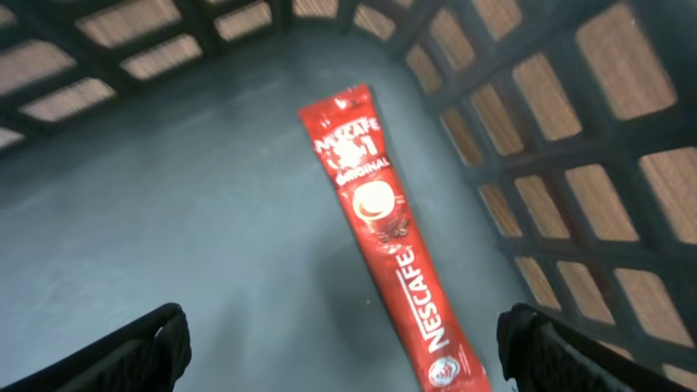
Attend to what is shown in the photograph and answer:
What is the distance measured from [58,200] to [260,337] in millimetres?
107

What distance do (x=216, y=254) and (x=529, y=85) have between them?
0.209 metres

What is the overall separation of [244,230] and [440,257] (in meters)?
0.091

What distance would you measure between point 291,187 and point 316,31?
0.256 feet

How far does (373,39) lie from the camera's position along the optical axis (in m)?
0.175

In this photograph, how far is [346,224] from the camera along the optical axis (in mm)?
165

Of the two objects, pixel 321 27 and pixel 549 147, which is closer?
pixel 549 147

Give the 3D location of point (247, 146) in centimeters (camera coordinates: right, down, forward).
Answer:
(-4.8, -2.4, 16.5)

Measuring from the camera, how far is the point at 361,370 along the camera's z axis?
161 mm

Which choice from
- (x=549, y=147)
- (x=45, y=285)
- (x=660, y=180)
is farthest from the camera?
(x=660, y=180)

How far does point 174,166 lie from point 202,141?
0.65 inches

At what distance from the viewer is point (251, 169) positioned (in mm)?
165

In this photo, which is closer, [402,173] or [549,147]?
[549,147]

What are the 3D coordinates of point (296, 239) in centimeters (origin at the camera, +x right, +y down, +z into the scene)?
(-2.5, 1.9, 16.2)

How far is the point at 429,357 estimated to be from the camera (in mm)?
155

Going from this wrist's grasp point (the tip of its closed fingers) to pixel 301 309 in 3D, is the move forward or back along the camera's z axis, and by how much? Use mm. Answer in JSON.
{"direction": "forward", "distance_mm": 64}

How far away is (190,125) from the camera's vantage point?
0.162 metres

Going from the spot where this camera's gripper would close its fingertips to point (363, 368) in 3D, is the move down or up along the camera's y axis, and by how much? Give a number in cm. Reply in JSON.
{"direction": "down", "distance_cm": 4.4}

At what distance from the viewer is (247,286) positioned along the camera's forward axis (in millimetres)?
158

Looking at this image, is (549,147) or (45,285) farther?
(45,285)

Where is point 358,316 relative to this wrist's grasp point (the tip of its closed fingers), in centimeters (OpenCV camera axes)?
(0.5, 2.1, 6.6)

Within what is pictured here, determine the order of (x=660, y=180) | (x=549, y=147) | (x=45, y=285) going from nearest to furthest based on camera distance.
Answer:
(x=549, y=147), (x=45, y=285), (x=660, y=180)

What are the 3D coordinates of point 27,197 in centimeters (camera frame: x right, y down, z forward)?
(-14.0, 0.0, 15.2)

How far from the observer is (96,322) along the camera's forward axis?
153mm

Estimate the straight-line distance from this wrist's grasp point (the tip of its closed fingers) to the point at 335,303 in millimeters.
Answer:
67

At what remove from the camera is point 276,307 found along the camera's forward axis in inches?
6.24

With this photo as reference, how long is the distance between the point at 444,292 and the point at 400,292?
2.3cm
